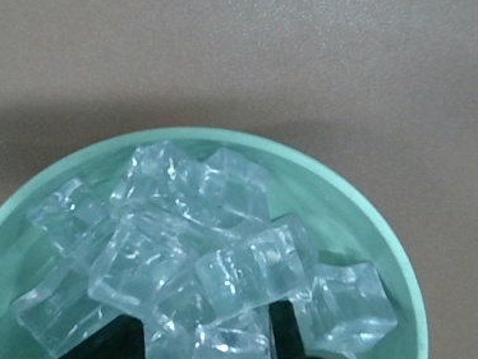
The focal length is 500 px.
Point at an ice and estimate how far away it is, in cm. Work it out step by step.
Pixel: (348, 316)
Edges: (343, 268), (345, 353)
Apparent span = √((345 − 343)² + (353 − 268)²) = 85 px
Physical span ≈ 2.7 cm
Distance from the camera = focal length × physical span / apparent span = 500 × 2.7 / 85 = 15.9 cm
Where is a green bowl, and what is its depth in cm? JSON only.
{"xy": [9, 256], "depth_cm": 14.5}
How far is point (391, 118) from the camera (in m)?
0.182
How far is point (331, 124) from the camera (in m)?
0.181
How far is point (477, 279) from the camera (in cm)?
19.3
